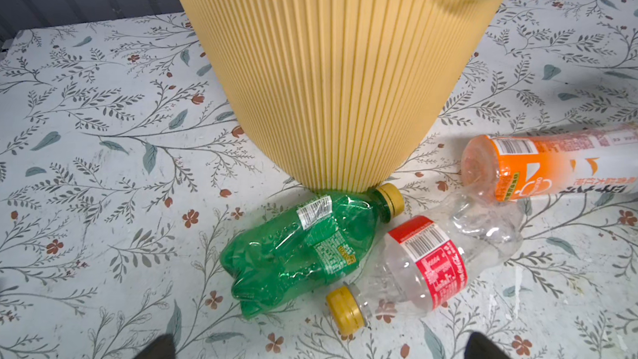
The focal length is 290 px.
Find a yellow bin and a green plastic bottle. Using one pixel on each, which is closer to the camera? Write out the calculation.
Yellow bin: pixel (339, 42), depth ≈ 13.4 cm
Green plastic bottle: pixel (301, 251), depth ≈ 23.2 cm
Comparison: 13.4 < 23.2
Closer to the camera: yellow bin
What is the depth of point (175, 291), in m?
0.26
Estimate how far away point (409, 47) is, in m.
0.14
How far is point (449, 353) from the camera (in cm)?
22.7
